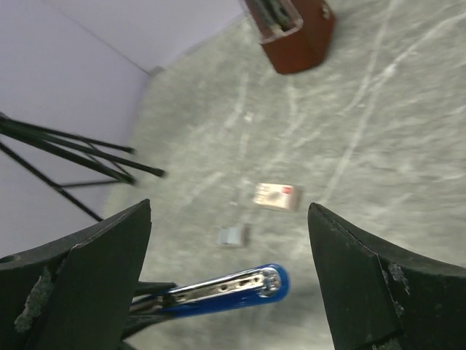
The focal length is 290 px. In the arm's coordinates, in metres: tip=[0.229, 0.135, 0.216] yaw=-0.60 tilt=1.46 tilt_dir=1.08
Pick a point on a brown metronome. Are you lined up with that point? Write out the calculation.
Brown metronome: pixel (295, 28)
Going straight down, the gripper lands at: (381, 273)
Gap right in the image ≈ -0.012 m
Gap up in the image ≈ 0.325 m
Image right, in the arm's axes = (cos(yaw), sin(yaw)) = (cos(-0.60), sin(-0.60)) = (0.825, -0.565)
Image up, in the arm's axes = (-sin(yaw), cos(yaw)) = (0.565, 0.825)
Move = gap right · image right + gap up · image up = -0.012 · (0.825, -0.565) + 0.325 · (0.565, 0.825) = (0.174, 0.275) m
Goal = tip + move = (0.229, 0.135) + (0.174, 0.275) = (0.403, 0.410) m
Distance to move = √(0.174² + 0.275²) = 0.325 m
Lined up (within 0.02 m)? 0.325 ≥ 0.02, so no
